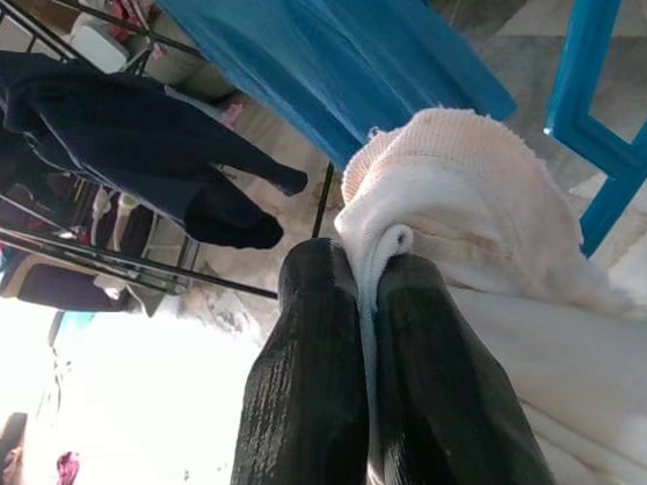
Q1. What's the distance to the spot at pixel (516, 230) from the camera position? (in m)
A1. 0.107 m.

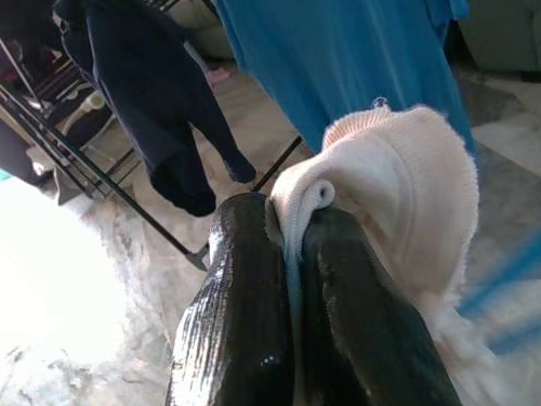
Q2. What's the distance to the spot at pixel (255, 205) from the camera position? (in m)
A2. 0.082 m.

